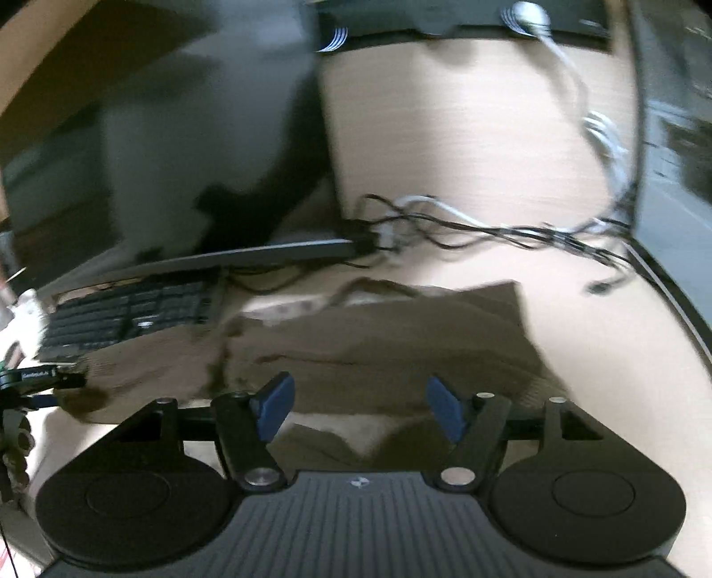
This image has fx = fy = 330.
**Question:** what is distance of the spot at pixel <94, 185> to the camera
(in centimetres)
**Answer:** 29.2 cm

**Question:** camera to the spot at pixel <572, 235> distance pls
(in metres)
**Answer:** 0.385 m

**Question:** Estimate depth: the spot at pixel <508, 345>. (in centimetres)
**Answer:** 24.1 cm

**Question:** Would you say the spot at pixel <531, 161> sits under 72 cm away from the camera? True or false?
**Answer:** true

